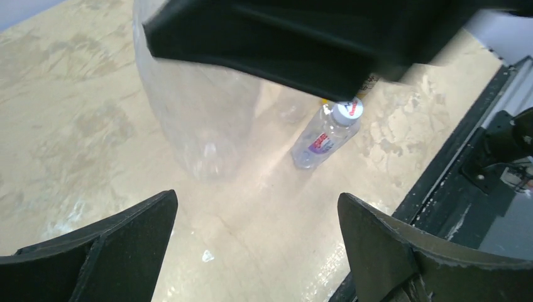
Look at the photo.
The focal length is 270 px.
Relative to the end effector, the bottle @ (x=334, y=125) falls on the right.
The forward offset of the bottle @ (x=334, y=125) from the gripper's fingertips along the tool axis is 166 mm.
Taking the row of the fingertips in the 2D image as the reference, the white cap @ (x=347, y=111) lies above it.
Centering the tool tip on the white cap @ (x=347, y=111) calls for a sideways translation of 96 mm right.
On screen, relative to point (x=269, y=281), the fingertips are higher.
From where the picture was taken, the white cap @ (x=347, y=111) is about 312 mm away.
